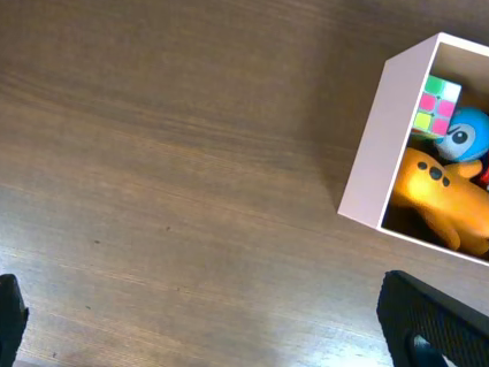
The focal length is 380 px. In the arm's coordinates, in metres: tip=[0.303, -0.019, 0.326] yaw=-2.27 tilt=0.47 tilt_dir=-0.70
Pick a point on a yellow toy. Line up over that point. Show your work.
Yellow toy: pixel (456, 206)
Spot straight below the gripper: (205, 195)
Offset right in the picture ≈ 0.248 m
Offset up in the picture ≈ -0.004 m
Picture right, in the arm's axes = (cos(yaw), sin(yaw)) = (cos(-2.27), sin(-2.27)) = (-0.644, -0.765)
Picture up, in the arm's axes = (-sin(yaw), cos(yaw)) = (0.765, -0.644)
Move = offset right × picture right + offset up × picture up = 0.248 × (-0.644, -0.765) + (-0.004) × (0.765, -0.644) = (-0.163, -0.187) m
New position = tip + move = (0.303, -0.019) + (-0.163, -0.187) = (0.140, -0.206) m
Distance to move = √((-0.163)² + (-0.187)²) = 0.248 m
Lined up before moving (within 0.02 m)? 0.248 ≥ 0.02, so no
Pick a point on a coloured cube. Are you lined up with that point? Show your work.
Coloured cube: pixel (441, 92)
Spot straight below the gripper: (205, 195)
Offset right in the picture ≈ 0.238 m
Offset up in the picture ≈ 0.110 m
Picture right, in the arm's axes = (cos(yaw), sin(yaw)) = (cos(-2.27), sin(-2.27)) = (-0.644, -0.765)
Picture up, in the arm's axes = (-sin(yaw), cos(yaw)) = (0.765, -0.644)
Move = offset right × picture right + offset up × picture up = 0.238 × (-0.644, -0.765) + 0.110 × (0.765, -0.644) = (-0.069, -0.253) m
New position = tip + move = (0.303, -0.019) + (-0.069, -0.253) = (0.234, -0.272) m
Distance to move = √((-0.069)² + (-0.253)²) = 0.262 m
Lined up (within 0.02 m)? 0.262 ≥ 0.02, so no
